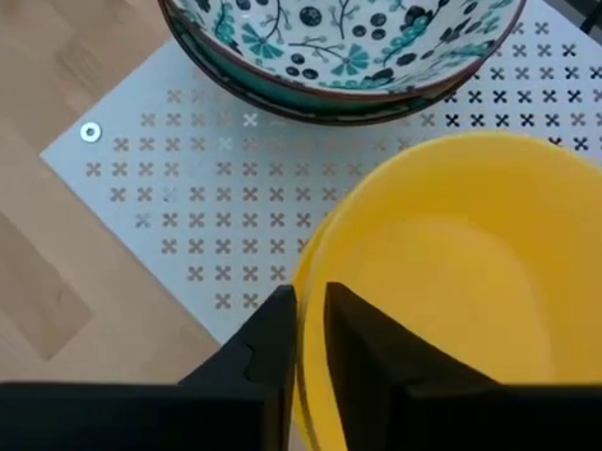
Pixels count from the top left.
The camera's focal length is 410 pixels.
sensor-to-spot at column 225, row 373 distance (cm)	6
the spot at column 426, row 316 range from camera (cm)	15
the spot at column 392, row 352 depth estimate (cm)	7
